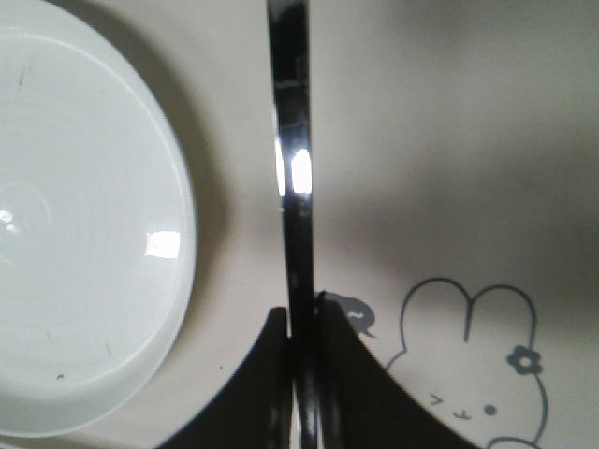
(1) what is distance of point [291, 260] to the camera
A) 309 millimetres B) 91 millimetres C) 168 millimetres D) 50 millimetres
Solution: B) 91 millimetres
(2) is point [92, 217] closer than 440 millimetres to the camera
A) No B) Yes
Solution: B) Yes
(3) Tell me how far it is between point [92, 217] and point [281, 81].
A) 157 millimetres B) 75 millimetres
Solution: A) 157 millimetres
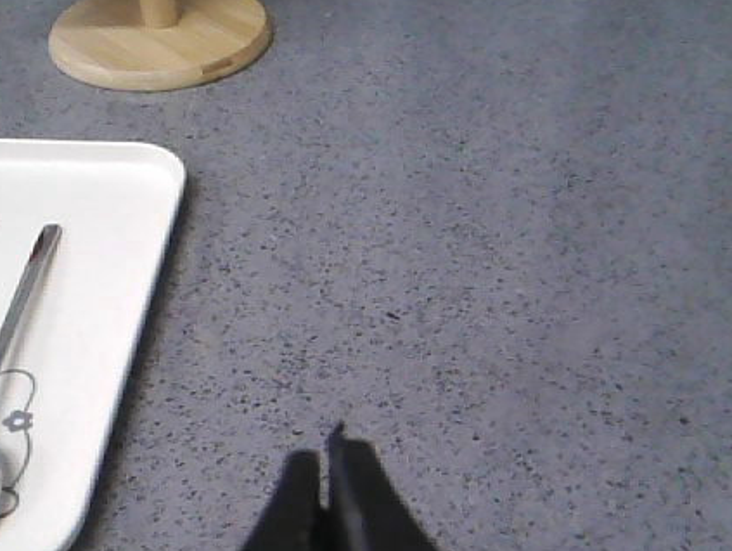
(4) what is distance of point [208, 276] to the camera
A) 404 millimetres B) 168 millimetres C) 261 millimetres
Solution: A) 404 millimetres
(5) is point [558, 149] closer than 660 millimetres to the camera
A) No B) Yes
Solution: B) Yes
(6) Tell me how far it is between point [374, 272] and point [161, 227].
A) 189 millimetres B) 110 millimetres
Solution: B) 110 millimetres
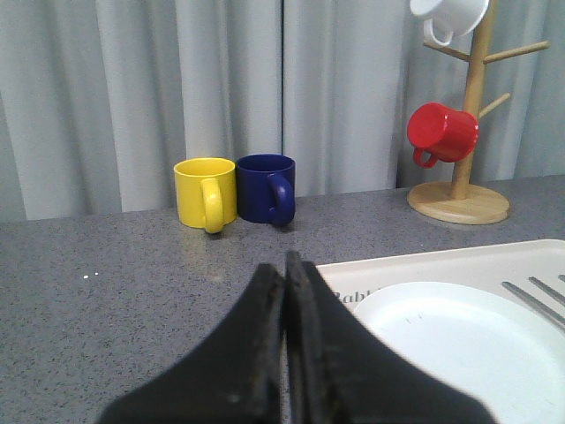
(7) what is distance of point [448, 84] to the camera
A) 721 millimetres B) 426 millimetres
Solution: A) 721 millimetres
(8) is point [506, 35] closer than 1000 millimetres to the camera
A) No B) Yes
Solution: B) Yes
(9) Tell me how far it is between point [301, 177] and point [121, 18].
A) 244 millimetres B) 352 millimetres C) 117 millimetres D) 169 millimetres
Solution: B) 352 millimetres
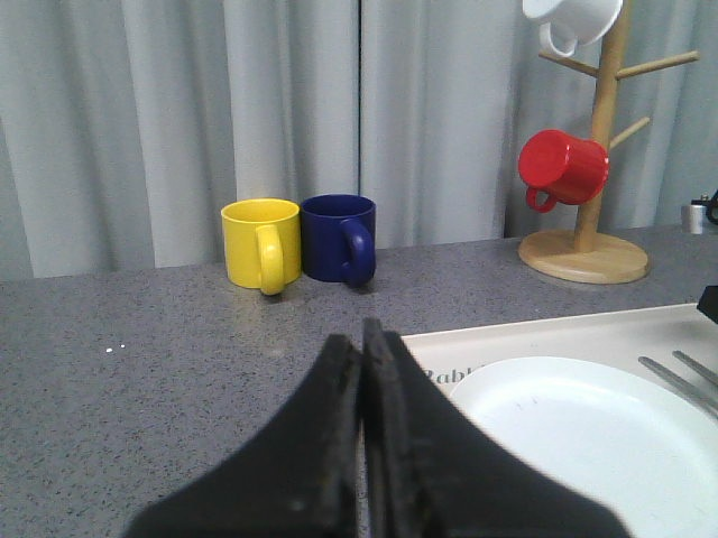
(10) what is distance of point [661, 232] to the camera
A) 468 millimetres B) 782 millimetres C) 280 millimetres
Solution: B) 782 millimetres
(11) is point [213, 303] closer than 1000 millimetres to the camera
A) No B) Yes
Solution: B) Yes
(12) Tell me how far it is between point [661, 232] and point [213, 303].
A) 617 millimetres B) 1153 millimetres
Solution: A) 617 millimetres
